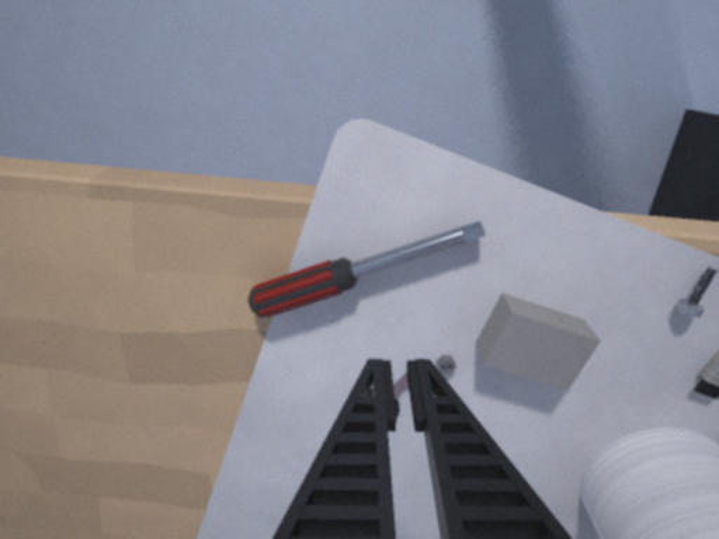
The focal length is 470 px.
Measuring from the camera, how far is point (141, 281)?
0.852ft

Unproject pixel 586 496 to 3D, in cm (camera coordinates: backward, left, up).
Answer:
(-30.4, -14.6, -14.6)

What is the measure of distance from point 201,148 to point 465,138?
2.052ft

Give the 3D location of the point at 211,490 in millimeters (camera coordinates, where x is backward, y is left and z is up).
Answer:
(-327, 103, -153)

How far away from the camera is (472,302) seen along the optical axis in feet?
0.847

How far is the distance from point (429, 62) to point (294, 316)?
0.926 meters

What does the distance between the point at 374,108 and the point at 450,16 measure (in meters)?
0.244

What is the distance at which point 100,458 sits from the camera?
317 mm

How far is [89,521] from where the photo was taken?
0.345 meters

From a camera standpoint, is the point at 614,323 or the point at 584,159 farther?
the point at 584,159

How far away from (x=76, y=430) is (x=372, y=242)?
0.234 metres

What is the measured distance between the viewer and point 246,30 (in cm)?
101.9

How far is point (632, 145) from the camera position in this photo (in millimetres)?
1095

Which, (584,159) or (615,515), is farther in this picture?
(584,159)

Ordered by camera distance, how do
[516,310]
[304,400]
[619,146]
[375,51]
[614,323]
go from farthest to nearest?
[619,146]
[375,51]
[304,400]
[614,323]
[516,310]

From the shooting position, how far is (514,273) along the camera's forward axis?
250 millimetres

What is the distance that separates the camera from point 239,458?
0.313 meters
